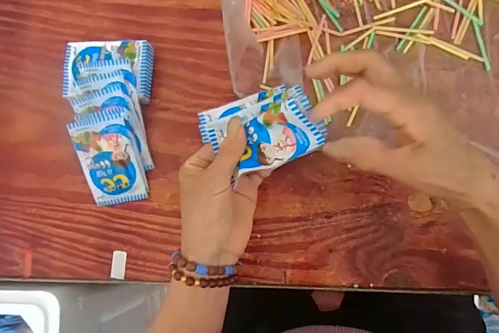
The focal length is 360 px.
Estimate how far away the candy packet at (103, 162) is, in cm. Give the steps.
Edges: (87, 120), (118, 204)
Physical size: about 10.5 cm
Apparent size = sqrt((118 - 87)^2 + (204 - 120)^2) = 90 px
Distance = focal length * physical size / apparent size = 360 * 10.5 / 90 = 42.0 cm
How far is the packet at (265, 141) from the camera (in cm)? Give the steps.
Edges: (214, 151), (305, 115)
Physical size: about 8.0 cm
Apparent size = sqrt((305 - 214)^2 + (151 - 115)^2) = 98 px
Distance = focal length * physical size / apparent size = 360 * 8.0 / 98 = 29.4 cm
